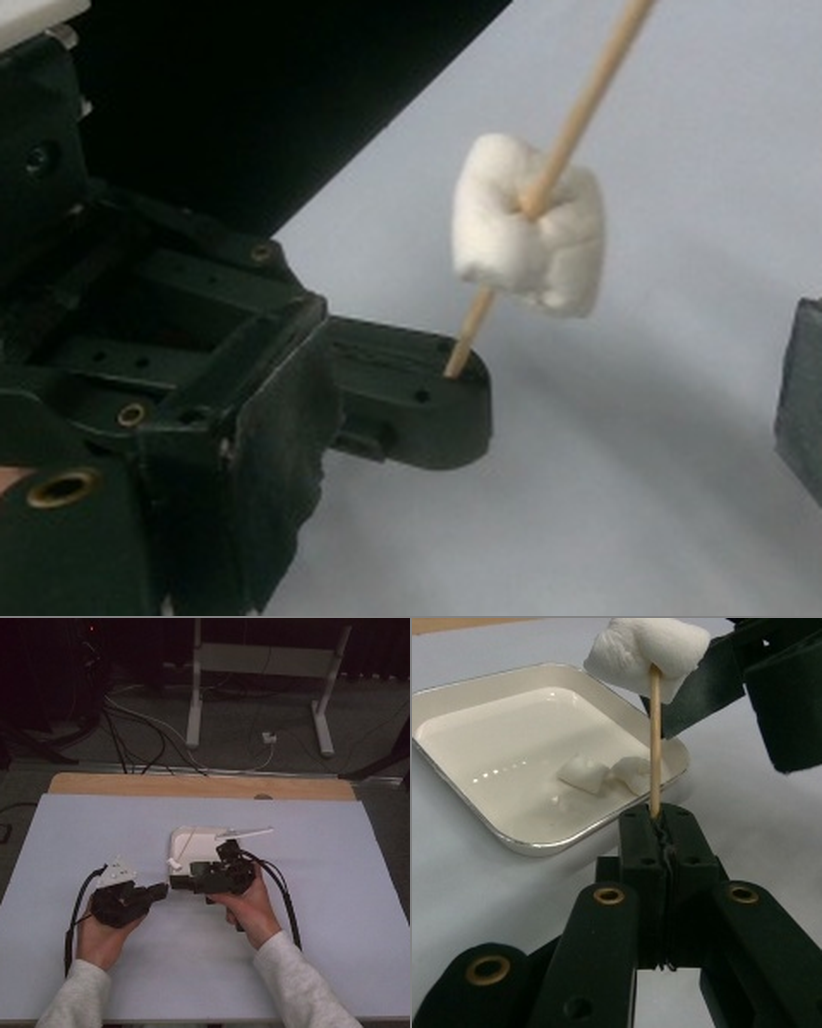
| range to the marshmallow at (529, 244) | 10 cm |
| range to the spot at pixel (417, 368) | 13 cm |
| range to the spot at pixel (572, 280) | 10 cm |
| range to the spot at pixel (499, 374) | 26 cm |
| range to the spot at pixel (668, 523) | 18 cm |
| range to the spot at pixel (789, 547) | 16 cm |
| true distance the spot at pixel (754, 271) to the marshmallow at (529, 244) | 15 cm |
